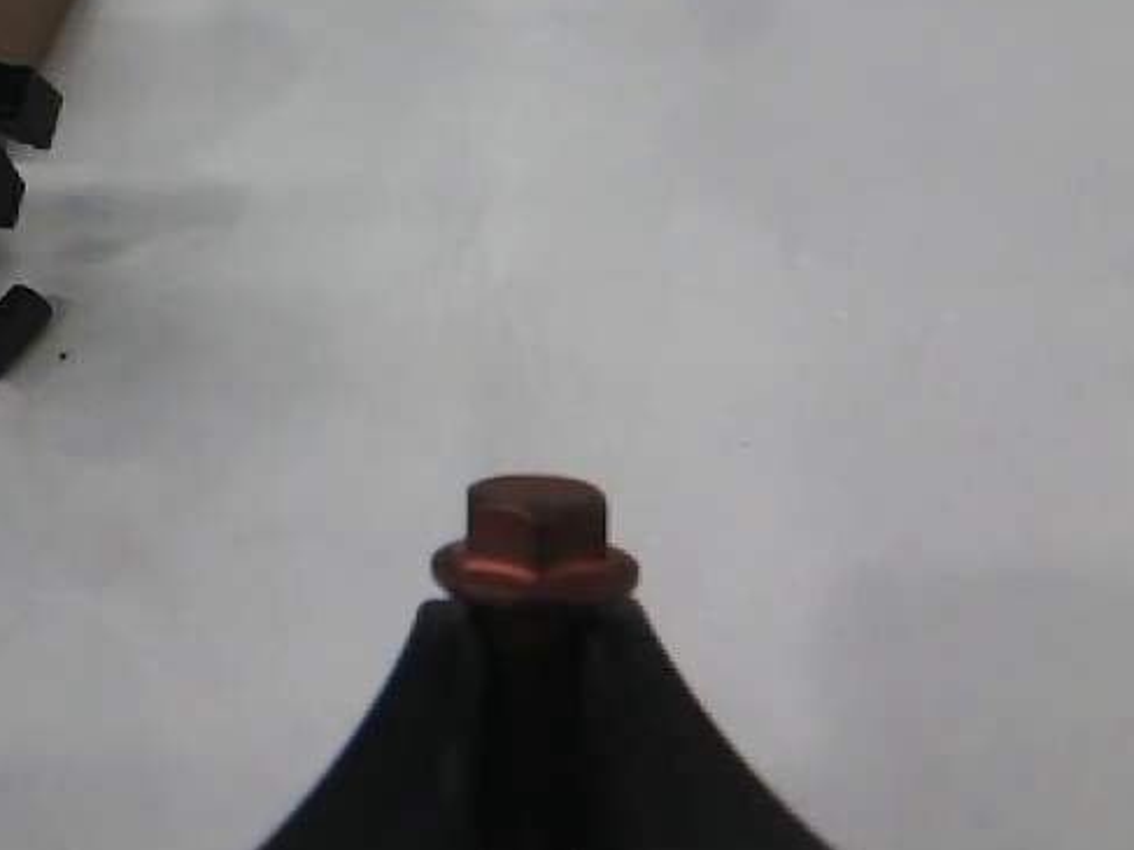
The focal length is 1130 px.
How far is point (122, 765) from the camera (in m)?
0.347
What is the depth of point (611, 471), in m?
0.403
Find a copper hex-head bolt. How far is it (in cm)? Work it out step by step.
Position in the image: (536, 546)
Opposite edges: (534, 601), (538, 475)
Size in the image = √((538 − 534)² + (601 − 475)²) = 126 px
True size ≈ 1.2 cm
Distance = focal length × true size ÷ size in the image = 1130 × 1.2 ÷ 126 = 10.8 cm
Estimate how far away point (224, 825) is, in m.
0.336
